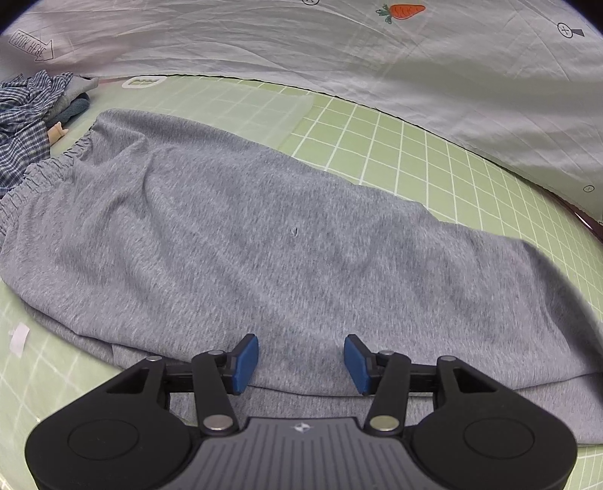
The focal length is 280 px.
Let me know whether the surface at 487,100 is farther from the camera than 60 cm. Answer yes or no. No
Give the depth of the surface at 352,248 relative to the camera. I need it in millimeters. 213 mm or so.
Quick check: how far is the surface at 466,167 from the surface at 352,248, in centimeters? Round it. I get 28 cm.
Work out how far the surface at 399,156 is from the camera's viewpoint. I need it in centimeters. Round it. Approximately 32 cm.
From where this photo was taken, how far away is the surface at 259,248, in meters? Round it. It's 0.20 m away.
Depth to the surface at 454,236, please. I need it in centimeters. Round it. Its depth is about 25 cm.
